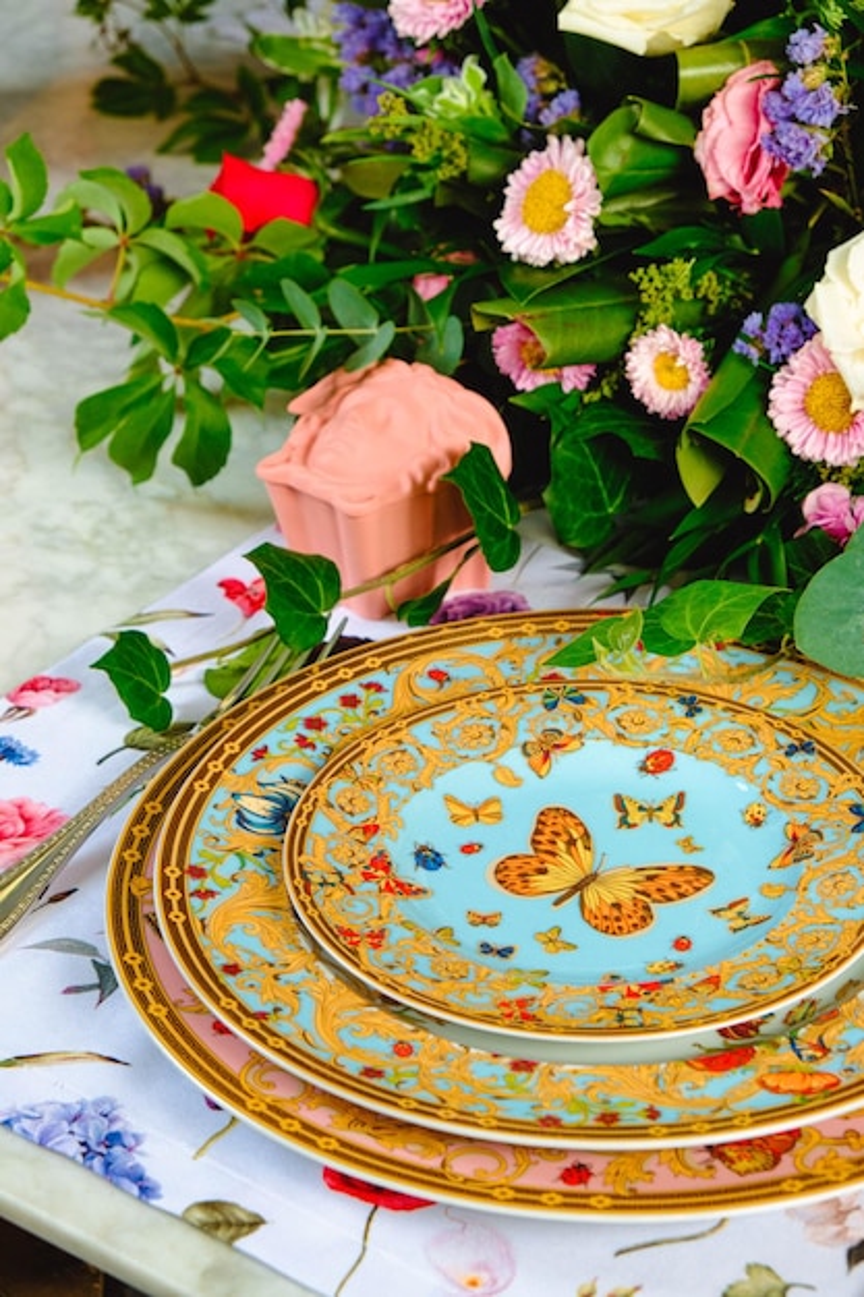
### Estimate the physical length of the pink rose at (x=740, y=141) from the picture. Tell me briefly.
Around 0.052 meters, longest side.

### Estimate the physical length of the pink daisy flower at (x=550, y=206) from the picture. Tell me briefly.
Around 0.050 meters, longest side.

### From this vantage point, how far off is the green leaf at (x=732, y=434)? Tell me briefly.
Its depth is about 1.008 meters.

### How wide is the green leaf at (x=732, y=434), so I know how far to open the claw? Tell me briefly.
Something like 0.037 meters.

### How far is the pink rose at (x=740, y=141) from where the picture was taken? Tell me briefly.
Depth: 1.000 meters.

